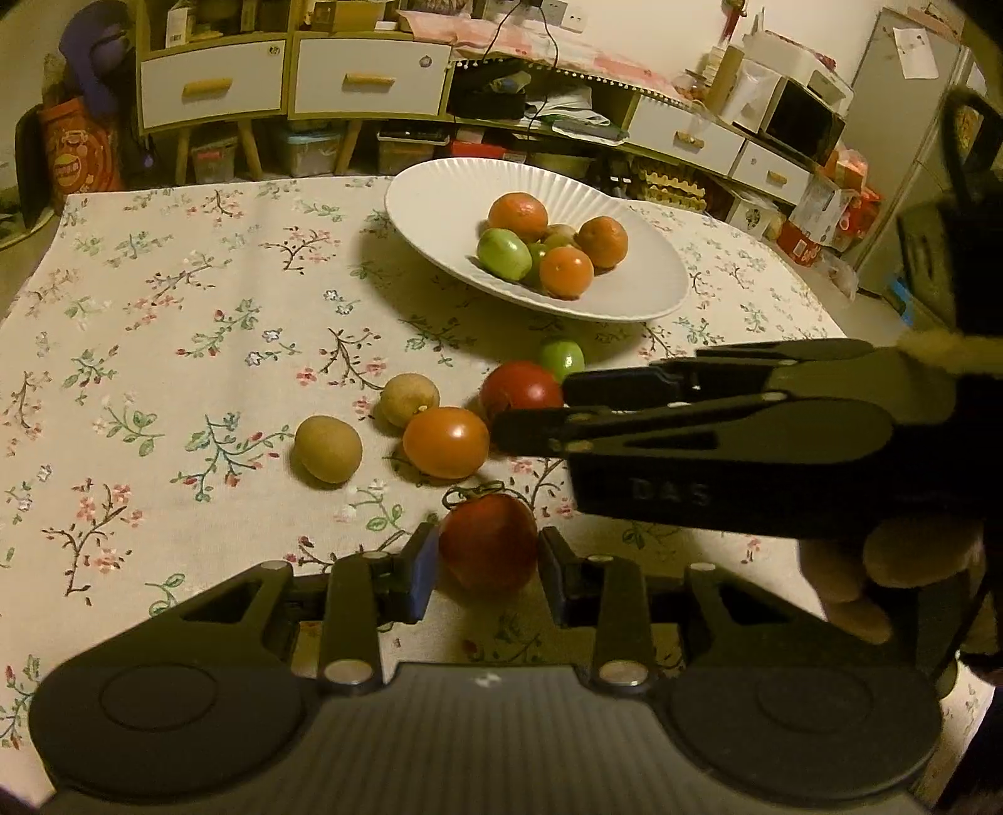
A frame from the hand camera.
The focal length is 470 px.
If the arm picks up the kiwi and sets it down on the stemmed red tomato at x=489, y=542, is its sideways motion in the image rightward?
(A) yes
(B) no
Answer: A
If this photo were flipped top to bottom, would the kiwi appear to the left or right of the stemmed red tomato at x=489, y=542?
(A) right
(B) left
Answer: B
